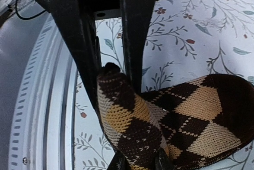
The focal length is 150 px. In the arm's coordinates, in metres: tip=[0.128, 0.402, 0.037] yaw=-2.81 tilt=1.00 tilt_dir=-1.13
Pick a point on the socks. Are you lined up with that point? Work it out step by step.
Socks: at (142, 127)
Where the gripper would land if it went straight down: (146, 155)
Gap right in the image: about 0.006 m (measured parallel to the ground, though from here the point appears left of the landing spot)
Gap up in the image: about 0.014 m
Image right, in the arm's axes = (cos(yaw), sin(yaw)) = (cos(-2.81), sin(-2.81)) = (-0.946, -0.326)
Image up, in the arm's axes = (-sin(yaw), cos(yaw)) = (0.326, -0.946)
Move = gap right * image right + gap up * image up = 0.006 * (-0.946, -0.326) + 0.014 * (0.326, -0.946) = (-0.001, -0.015) m
Goal = tip + move = (0.128, 0.402) + (-0.001, -0.015) = (0.127, 0.387) m
Distance to move = sqrt((-0.001)^2 + (-0.015)^2) = 0.015 m
Lined up (within 0.02 m)? 0.015 < 0.02, so yes
